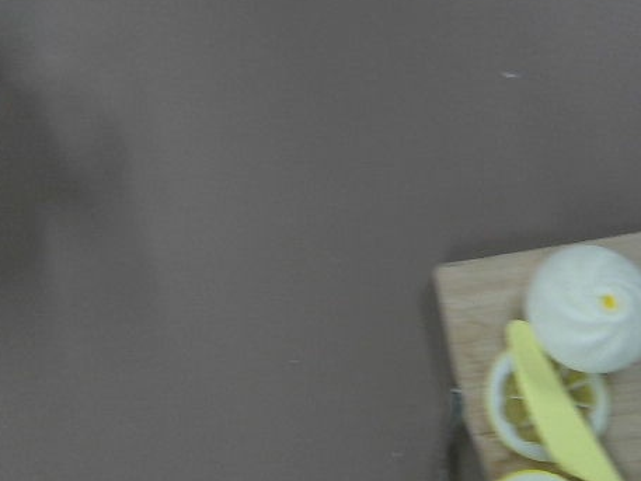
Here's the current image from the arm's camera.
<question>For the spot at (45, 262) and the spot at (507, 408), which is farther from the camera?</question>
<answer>spot at (45, 262)</answer>
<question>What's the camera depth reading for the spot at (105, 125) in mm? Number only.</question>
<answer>388</answer>
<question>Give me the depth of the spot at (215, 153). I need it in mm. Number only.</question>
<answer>377</answer>
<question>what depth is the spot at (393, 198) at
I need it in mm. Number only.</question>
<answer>358</answer>
